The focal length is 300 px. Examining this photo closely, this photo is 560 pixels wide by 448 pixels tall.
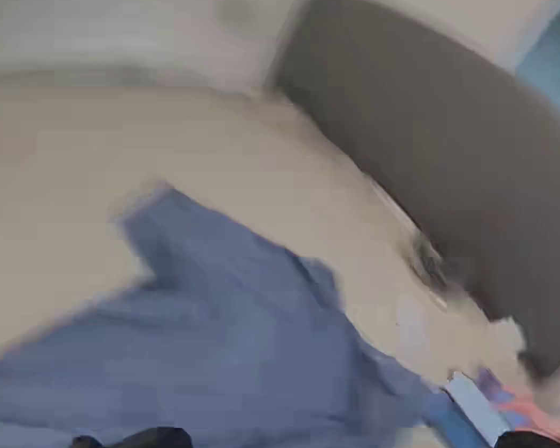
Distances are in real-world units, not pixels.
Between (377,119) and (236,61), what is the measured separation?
65.5 centimetres

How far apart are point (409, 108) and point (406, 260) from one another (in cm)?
46.5

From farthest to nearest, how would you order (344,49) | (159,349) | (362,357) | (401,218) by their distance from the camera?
(344,49) > (401,218) > (362,357) > (159,349)

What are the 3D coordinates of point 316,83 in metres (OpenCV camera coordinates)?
(0.119, -0.571, 1.156)

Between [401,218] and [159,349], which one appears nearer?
[159,349]

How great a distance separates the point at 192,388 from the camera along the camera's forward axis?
0.30m

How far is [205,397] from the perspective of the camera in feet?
0.99

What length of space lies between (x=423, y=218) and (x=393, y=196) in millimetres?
124

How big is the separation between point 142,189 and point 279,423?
46.5cm

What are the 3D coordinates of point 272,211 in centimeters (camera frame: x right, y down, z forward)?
(-1.5, -2.6, 63.7)

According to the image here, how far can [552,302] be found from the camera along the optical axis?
486 millimetres

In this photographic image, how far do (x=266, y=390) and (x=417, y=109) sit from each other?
823 millimetres

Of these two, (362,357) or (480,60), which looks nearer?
(362,357)

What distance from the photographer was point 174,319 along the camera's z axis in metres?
0.37

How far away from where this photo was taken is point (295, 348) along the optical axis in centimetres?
39.5

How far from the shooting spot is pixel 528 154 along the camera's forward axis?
54.0 centimetres

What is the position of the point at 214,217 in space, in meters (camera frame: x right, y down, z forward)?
(-0.121, -0.015, 0.556)

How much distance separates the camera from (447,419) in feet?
1.18

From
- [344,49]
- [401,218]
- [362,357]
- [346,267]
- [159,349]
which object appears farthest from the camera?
[344,49]

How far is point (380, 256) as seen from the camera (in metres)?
0.65

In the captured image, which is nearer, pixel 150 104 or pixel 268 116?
pixel 150 104

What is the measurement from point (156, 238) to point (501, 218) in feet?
2.43

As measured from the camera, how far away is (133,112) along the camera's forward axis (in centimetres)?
78.8
